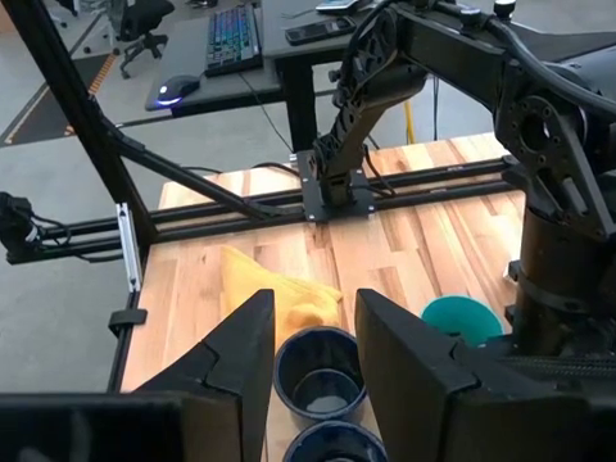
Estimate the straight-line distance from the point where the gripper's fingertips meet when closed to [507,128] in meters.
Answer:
0.19

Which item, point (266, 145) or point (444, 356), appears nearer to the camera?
point (444, 356)

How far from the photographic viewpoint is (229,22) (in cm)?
128.0

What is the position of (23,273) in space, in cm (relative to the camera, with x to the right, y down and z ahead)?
(-139.9, 21.1, 193.5)

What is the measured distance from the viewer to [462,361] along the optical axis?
6.9 centimetres

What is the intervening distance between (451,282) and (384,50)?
1.302 ft

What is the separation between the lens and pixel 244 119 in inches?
106.80

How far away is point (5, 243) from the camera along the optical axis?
73.3cm

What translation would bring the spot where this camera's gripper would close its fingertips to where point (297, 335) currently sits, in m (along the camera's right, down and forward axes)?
(-0.016, 0.097, 0.349)

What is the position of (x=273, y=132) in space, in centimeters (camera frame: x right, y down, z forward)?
(-21.5, -60.9, 256.5)

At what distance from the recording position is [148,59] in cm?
360.9

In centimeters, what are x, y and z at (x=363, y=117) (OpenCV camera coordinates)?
(6.5, -13.5, 49.8)

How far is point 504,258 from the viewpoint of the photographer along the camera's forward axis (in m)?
0.68

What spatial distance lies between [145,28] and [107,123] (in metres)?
3.29

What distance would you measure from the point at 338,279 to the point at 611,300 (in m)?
0.47

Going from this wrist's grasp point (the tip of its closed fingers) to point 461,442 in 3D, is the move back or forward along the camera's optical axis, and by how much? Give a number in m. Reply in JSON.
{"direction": "back", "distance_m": 0.049}

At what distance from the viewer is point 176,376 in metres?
0.06

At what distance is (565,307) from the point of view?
0.841 ft

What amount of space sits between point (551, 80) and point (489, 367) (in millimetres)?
188

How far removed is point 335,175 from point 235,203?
182mm

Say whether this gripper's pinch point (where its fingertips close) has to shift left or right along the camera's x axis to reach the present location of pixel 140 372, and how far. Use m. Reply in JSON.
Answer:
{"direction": "left", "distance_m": 0.248}

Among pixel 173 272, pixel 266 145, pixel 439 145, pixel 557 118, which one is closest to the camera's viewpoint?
pixel 557 118

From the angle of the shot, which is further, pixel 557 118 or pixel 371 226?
pixel 371 226

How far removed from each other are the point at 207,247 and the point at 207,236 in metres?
0.03

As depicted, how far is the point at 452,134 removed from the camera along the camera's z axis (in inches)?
95.62

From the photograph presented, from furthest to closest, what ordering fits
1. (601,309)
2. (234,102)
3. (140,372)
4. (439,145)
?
(234,102), (439,145), (140,372), (601,309)

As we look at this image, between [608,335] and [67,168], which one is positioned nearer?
[608,335]
